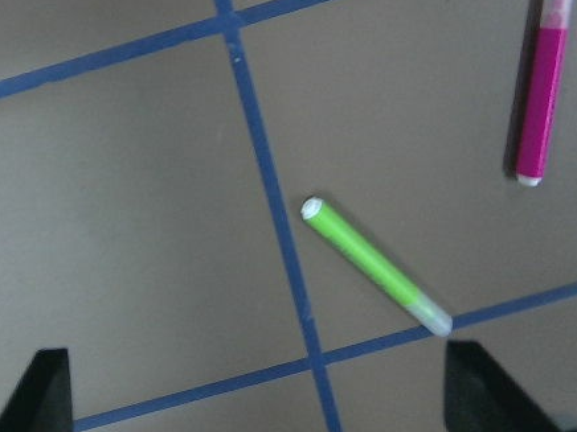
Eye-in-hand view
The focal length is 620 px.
Input: Does the pink pen seen at (544, 82) sit on the left-hand side of the gripper in this picture? True or false?
Output: false
Input: how much up/down does the arm need to go, in the end effector's frame, to face the pink pen seen at (544, 82) straight on
Output: up by 66 mm
Input: How far should I advance the hand so its fingertips are level with the pink pen seen at (544, 82)?
Output: 219 mm
